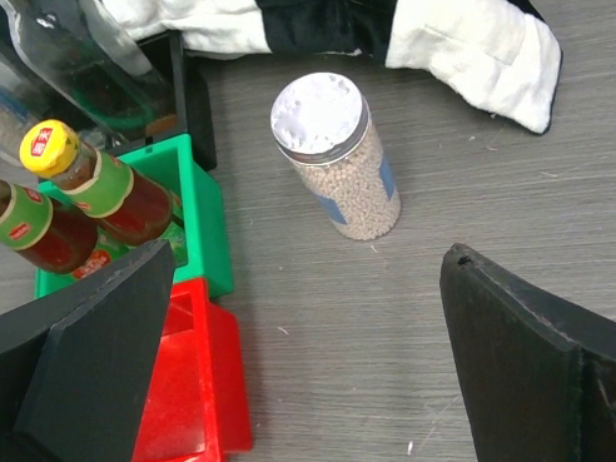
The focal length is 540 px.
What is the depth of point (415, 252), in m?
0.418
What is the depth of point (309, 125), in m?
0.313
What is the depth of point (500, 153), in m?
0.432
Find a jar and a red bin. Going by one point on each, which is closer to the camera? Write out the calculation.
Jar: pixel (324, 132), depth ≈ 30.9 cm
Red bin: pixel (180, 386), depth ≈ 42.4 cm
Depths: 30.9 < 42.4
Closer to the camera: jar
